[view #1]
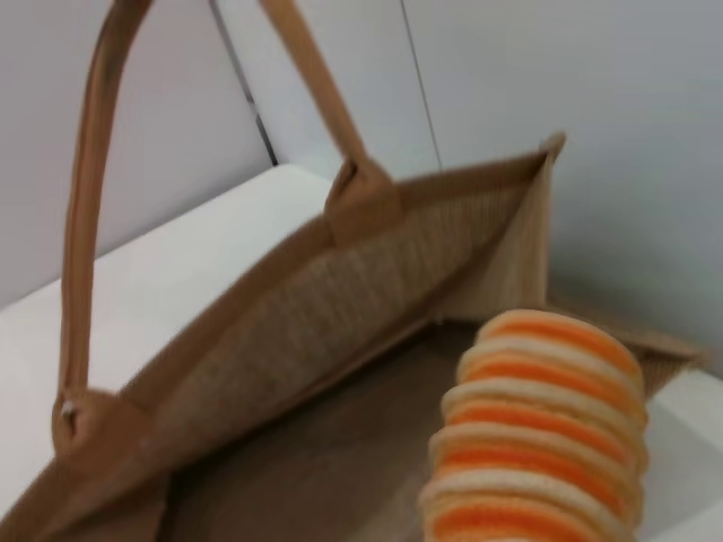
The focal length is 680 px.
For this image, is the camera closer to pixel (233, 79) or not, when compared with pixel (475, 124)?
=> No
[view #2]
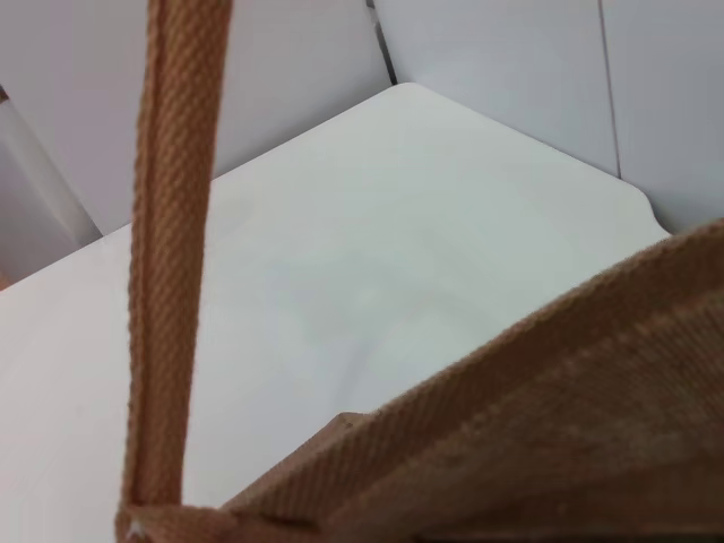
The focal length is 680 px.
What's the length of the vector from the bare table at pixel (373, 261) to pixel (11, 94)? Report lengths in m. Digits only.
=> 0.427
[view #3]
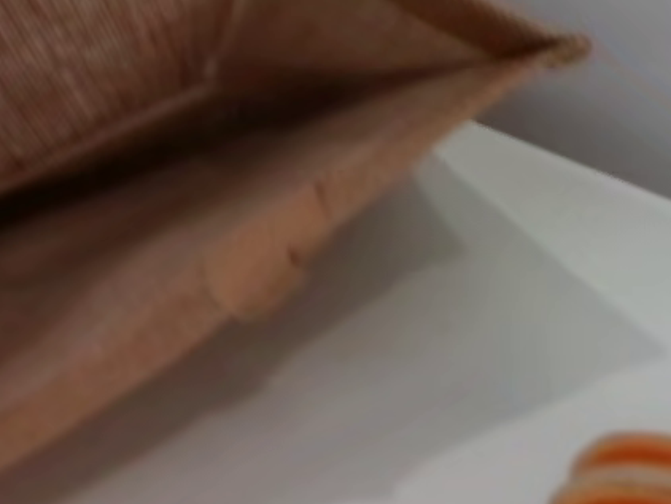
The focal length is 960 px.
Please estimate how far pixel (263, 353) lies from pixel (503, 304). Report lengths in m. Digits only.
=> 0.094
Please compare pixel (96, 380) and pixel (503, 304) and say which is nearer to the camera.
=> pixel (96, 380)
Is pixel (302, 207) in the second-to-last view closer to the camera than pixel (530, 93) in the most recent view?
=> No
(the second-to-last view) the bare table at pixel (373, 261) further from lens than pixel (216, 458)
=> Yes
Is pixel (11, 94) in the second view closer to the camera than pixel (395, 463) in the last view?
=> No
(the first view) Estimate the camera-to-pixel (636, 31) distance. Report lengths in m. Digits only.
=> 0.383
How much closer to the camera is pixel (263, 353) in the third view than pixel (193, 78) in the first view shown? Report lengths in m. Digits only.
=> 0.523
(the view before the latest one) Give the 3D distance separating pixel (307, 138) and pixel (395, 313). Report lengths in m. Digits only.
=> 0.389
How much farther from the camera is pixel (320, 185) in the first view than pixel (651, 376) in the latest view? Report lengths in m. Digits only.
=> 0.568
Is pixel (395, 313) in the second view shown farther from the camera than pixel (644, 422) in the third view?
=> Yes
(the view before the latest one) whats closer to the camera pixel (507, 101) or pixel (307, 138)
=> pixel (507, 101)
